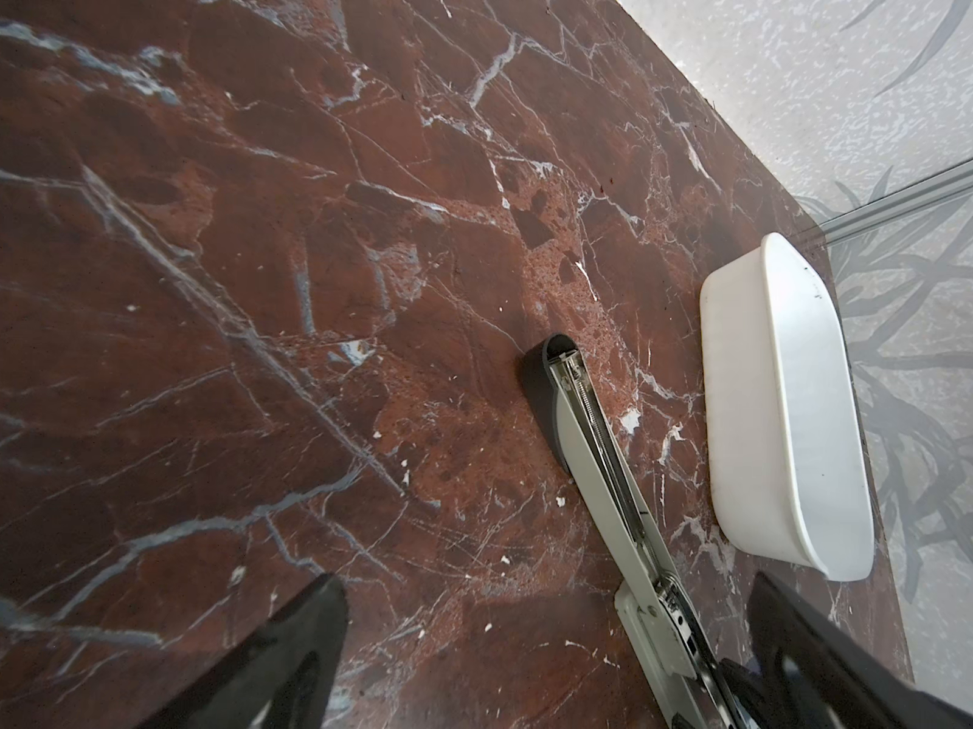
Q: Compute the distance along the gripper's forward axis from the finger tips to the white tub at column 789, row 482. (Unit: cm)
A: Still 13.6 cm.
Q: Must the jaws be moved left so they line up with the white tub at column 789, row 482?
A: No.
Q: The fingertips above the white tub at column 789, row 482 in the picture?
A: No.
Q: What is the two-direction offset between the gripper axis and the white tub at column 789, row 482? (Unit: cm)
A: Move 15.5 cm to the right and 9.1 cm down.
